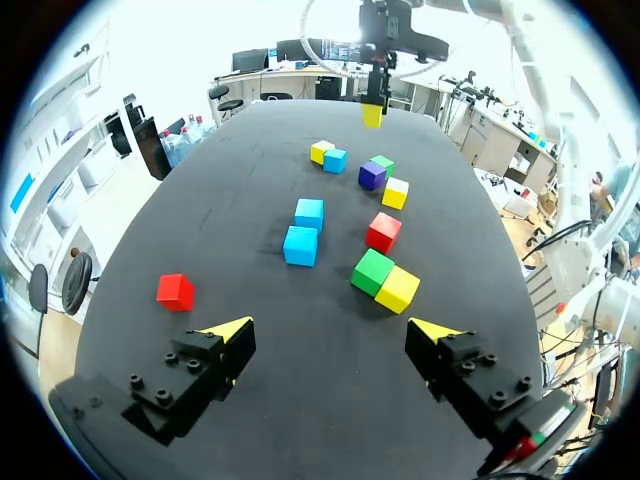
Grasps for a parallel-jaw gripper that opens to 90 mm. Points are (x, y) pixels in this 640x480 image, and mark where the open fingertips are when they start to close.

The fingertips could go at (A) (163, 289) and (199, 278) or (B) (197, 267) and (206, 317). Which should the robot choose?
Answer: A

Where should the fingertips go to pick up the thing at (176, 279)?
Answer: [[186, 271], [190, 321]]

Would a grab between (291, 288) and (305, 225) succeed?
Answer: No

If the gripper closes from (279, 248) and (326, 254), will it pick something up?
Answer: Yes

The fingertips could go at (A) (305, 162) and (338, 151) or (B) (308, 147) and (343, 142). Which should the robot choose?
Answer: A

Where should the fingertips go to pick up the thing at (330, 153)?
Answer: [[322, 171], [350, 162]]

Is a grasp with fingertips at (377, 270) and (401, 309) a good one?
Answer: No

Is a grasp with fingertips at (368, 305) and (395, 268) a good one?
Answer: Yes

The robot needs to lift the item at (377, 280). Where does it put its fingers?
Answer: [[347, 304], [408, 268]]

